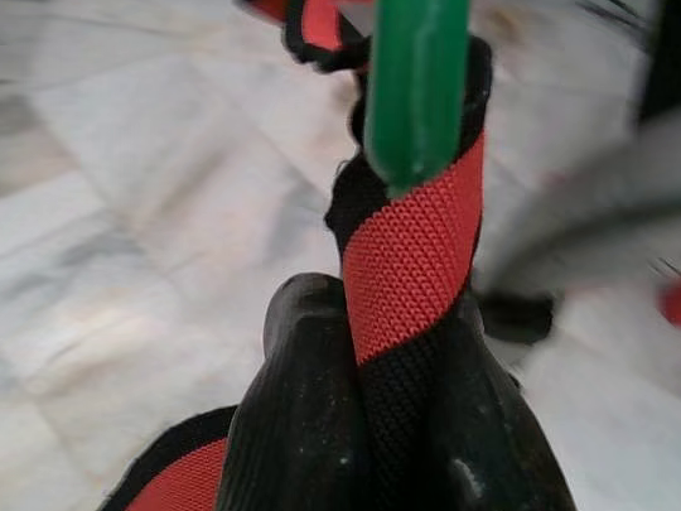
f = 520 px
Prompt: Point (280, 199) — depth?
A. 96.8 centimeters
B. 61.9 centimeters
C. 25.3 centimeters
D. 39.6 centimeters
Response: A

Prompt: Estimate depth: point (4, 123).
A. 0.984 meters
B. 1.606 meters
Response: A

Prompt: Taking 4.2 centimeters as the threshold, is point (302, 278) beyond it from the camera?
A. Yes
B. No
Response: A

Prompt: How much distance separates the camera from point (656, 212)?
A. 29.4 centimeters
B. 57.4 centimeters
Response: A

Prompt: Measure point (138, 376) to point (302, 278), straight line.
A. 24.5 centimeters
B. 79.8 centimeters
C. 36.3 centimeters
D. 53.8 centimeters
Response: B

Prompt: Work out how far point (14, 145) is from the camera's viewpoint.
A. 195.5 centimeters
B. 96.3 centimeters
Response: B

